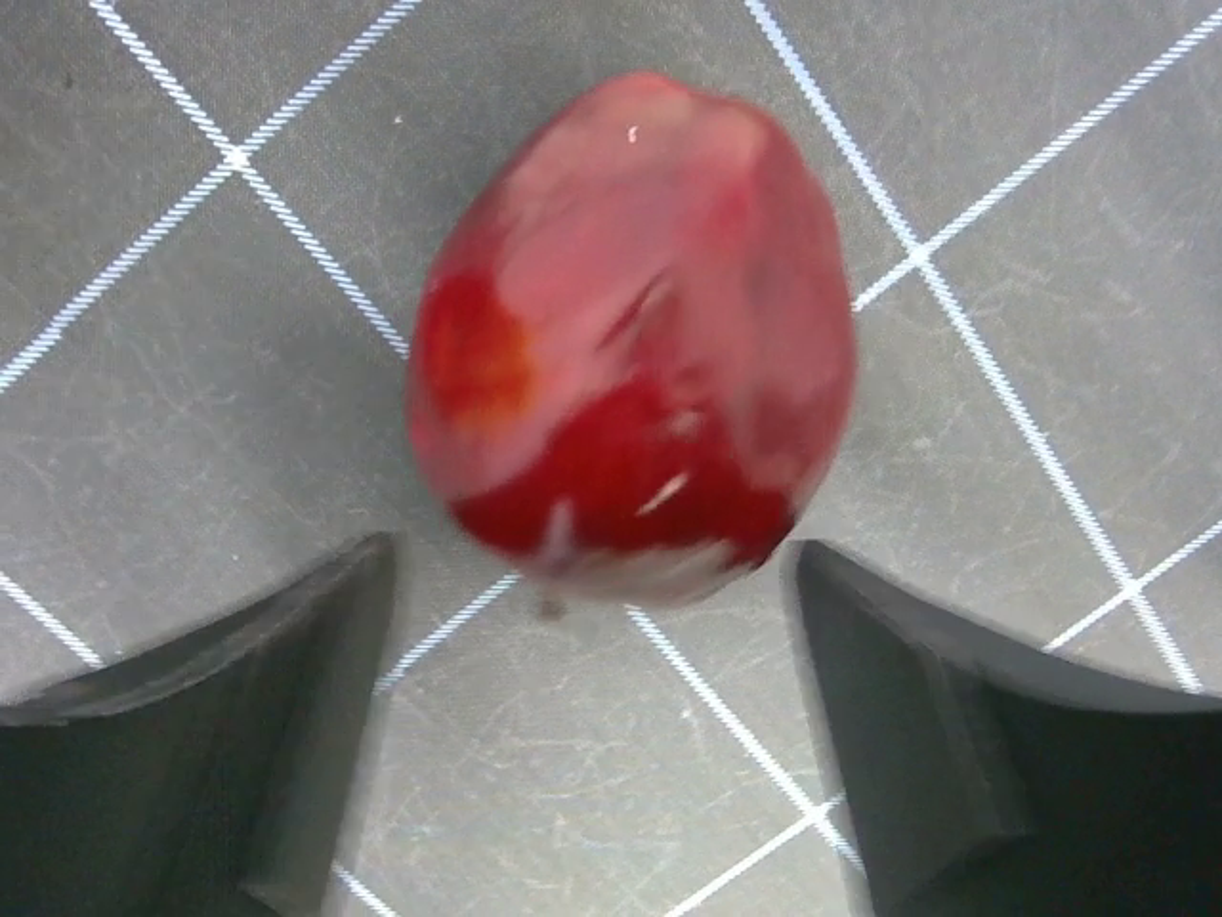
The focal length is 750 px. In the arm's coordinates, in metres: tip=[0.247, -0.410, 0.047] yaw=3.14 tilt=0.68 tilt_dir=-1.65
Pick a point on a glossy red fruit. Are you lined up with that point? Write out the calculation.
Glossy red fruit: at (545, 373)
Going straight down, the gripper lands at: (589, 512)
Offset right in the image ≈ -0.009 m
Offset up in the image ≈ 0.038 m
Image right, in the arm's axes = (cos(yaw), sin(yaw)) = (cos(3.14), sin(3.14)) = (-1.000, 0.002)
Image up, in the arm's axes = (-sin(yaw), cos(yaw)) = (-0.002, -1.000)
Move = offset right × image right + offset up × image up = -0.009 × (-1.000, 0.002) + 0.038 × (-0.002, -1.000) = (0.009, -0.038) m
New position = tip + move = (0.247, -0.410) + (0.009, -0.038) = (0.256, -0.448) m
Length of the move = √(0.009² + (-0.038)²) = 0.039 m
Lined up (within 0.02 m)? 0.039 ≥ 0.02, so no
